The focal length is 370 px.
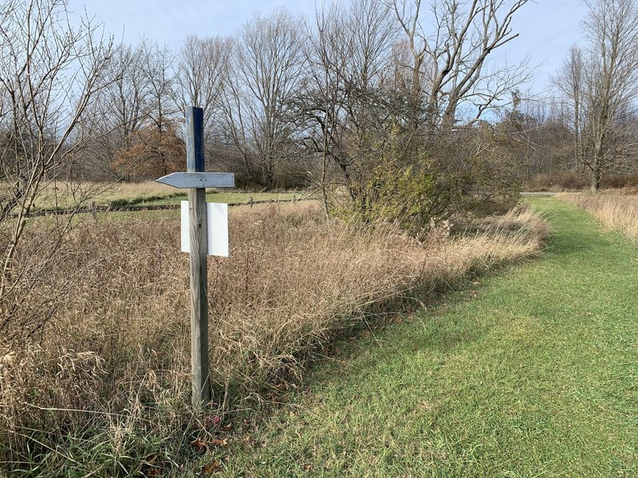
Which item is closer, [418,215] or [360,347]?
[360,347]

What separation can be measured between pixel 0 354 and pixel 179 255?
2440mm

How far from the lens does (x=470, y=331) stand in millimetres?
4258

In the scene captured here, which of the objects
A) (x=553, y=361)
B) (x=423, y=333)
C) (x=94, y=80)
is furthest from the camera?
(x=423, y=333)

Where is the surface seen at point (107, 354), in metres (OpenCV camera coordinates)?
(-1.68, 0.91, 2.94)

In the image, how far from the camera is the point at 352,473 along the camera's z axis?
2188 millimetres

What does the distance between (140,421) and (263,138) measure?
125 ft

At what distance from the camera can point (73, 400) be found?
2402mm

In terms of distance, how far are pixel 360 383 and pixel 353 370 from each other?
0.24 m

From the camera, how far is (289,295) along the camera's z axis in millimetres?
4137

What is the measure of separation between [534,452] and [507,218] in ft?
37.3

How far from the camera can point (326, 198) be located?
8.41 meters

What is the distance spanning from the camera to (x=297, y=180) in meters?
14.7

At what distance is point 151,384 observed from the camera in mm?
2648

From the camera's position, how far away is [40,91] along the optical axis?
294 centimetres

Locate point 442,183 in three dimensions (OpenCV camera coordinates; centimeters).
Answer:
(286, -129, 862)

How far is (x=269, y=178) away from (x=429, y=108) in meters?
26.0

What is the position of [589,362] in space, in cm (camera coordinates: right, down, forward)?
(258, 117, 354)

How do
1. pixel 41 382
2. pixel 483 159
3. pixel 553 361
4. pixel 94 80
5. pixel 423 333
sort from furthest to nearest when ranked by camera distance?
pixel 483 159 → pixel 423 333 → pixel 553 361 → pixel 94 80 → pixel 41 382

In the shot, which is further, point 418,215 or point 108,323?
point 418,215

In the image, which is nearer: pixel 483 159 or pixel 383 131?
pixel 383 131

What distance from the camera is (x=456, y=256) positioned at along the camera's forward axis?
6621mm

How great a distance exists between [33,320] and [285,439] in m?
2.01
